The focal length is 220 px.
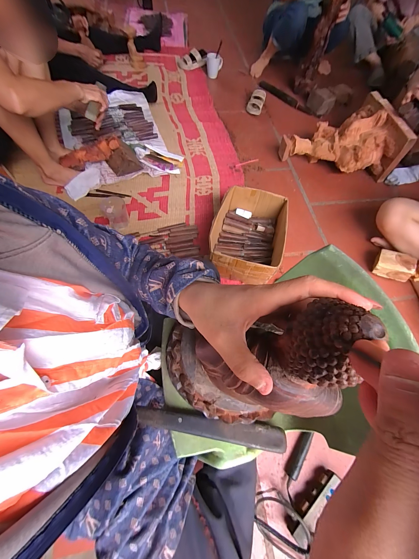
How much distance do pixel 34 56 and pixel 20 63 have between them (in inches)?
2.59

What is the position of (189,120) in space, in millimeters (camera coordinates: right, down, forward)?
(-107, -861, 1167)

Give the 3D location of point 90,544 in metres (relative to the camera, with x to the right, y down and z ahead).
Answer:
(-0.269, 0.599, 0.486)

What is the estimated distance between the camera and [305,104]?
1293mm

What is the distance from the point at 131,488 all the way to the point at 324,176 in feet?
4.541

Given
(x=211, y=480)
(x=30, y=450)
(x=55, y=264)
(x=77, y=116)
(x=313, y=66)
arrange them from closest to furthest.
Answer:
(x=30, y=450)
(x=55, y=264)
(x=211, y=480)
(x=77, y=116)
(x=313, y=66)

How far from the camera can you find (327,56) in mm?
1338

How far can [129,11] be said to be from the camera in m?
1.552

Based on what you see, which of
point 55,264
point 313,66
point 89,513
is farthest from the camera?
point 313,66

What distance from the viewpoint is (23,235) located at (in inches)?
7.13

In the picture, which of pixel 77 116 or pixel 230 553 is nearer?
pixel 230 553

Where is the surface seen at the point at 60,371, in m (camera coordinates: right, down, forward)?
(-0.145, 0.089, 0.209)

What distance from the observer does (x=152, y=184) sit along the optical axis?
3.160ft

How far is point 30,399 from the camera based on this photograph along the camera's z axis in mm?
175

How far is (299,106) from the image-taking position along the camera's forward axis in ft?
4.216

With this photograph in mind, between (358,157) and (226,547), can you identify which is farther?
(358,157)

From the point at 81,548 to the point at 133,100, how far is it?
65.96 inches

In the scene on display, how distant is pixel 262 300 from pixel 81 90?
864 millimetres

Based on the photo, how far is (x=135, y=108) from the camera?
1.139 meters

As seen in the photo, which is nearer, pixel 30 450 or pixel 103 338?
pixel 30 450

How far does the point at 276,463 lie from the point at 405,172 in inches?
54.75

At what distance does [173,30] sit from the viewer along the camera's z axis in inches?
57.33

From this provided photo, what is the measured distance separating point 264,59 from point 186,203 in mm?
1210
